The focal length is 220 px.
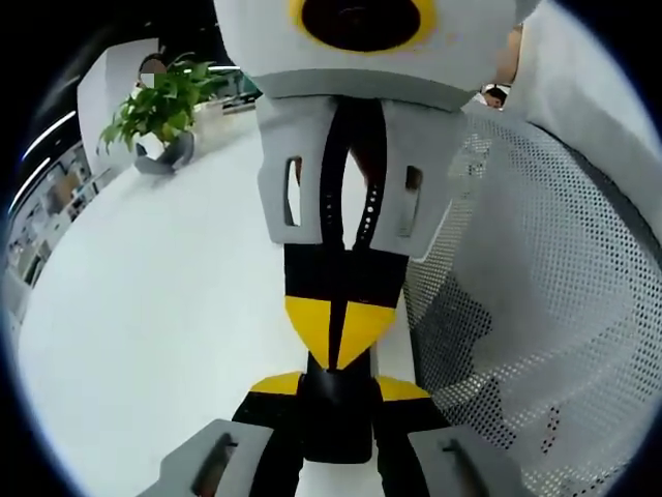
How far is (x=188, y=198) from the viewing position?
28.0cm

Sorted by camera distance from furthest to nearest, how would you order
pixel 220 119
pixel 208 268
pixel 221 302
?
pixel 220 119, pixel 208 268, pixel 221 302

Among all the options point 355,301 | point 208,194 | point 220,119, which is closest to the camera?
point 355,301

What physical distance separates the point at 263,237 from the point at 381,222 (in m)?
0.163

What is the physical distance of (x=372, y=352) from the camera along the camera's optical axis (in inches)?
5.37

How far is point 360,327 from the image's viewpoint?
0.320 feet

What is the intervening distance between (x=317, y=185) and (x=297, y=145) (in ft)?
0.060

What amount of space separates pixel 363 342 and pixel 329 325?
19 millimetres

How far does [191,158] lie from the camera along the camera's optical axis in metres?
0.415

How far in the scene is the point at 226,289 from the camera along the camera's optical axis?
17.1cm

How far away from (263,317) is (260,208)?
0.150 m

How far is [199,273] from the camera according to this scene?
0.593ft

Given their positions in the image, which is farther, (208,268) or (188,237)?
(188,237)

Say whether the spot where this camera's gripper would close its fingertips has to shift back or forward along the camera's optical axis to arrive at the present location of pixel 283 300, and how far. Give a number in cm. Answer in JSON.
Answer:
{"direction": "forward", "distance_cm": 4.2}

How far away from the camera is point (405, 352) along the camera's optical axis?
139 mm

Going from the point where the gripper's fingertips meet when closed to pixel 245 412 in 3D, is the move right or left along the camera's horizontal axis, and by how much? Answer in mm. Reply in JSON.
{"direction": "left", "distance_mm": 32}

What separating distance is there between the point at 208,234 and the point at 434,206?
238mm

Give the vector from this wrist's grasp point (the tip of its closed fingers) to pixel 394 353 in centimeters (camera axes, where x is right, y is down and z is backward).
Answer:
(3.9, 0.9, -1.4)

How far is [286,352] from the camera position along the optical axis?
0.454 ft

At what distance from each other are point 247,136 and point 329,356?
2.096ft

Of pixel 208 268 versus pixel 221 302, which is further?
pixel 208 268

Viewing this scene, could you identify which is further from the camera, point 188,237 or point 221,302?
point 188,237

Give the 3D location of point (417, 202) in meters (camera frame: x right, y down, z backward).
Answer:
(0.029, -0.025, -0.079)

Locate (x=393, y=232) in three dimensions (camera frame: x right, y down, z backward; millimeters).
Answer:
(20, -13, -83)

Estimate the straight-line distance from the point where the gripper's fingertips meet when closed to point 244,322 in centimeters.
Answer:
7.7

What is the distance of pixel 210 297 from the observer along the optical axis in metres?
0.164

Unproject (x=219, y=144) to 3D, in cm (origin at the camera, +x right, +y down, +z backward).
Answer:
(-34.3, -34.2, -47.6)
